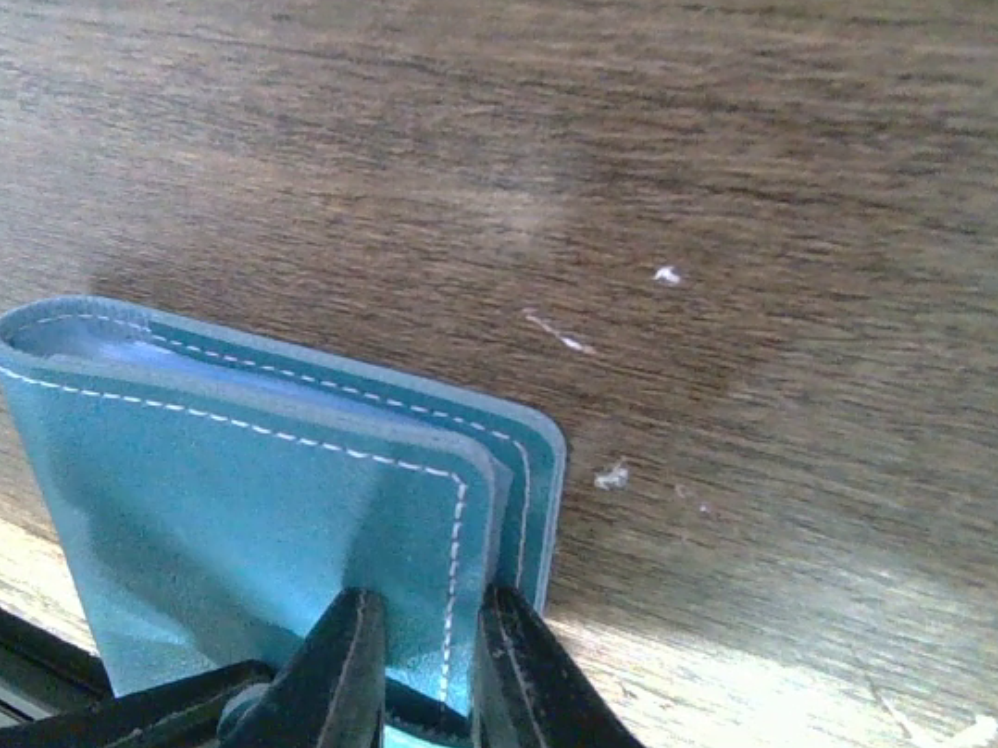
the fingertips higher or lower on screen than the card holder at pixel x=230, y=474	lower
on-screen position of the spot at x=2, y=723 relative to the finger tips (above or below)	below
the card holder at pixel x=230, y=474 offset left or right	left: 2.6 cm
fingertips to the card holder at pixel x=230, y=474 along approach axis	0.7 cm
